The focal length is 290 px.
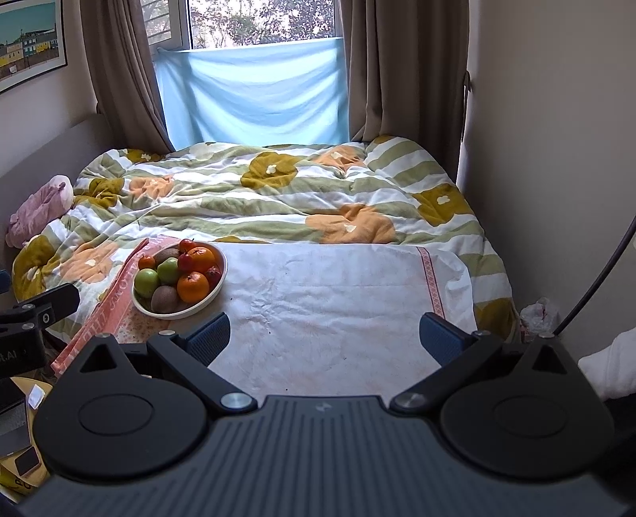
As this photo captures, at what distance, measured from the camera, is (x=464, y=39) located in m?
1.075

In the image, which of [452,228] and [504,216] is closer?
[452,228]

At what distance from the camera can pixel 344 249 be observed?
23.63 inches

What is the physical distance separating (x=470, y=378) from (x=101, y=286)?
1.074 meters

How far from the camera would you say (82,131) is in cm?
119.9

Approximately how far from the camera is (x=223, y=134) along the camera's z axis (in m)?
1.693

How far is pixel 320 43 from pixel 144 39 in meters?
1.032

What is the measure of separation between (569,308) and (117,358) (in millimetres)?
973

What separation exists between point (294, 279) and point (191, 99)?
1590mm

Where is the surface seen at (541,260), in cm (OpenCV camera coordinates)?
(73.9, 5.4, 79.3)

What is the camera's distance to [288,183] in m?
1.117

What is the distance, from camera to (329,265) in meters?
0.567

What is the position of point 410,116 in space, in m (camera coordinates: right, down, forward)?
(0.441, -0.631, 1.321)

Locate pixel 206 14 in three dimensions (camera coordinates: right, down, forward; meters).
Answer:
(-0.670, -1.343, 1.248)

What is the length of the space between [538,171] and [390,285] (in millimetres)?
741

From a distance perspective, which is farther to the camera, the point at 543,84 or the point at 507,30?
the point at 507,30

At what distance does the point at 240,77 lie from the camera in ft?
4.860

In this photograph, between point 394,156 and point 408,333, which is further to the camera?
point 394,156

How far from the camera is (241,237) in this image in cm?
94.4

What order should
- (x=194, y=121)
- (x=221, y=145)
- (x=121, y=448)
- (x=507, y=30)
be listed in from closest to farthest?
(x=121, y=448) → (x=507, y=30) → (x=221, y=145) → (x=194, y=121)

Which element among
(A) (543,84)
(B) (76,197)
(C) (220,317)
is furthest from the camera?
(B) (76,197)

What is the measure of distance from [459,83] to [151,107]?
172.8 cm

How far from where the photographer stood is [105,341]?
7.3 cm
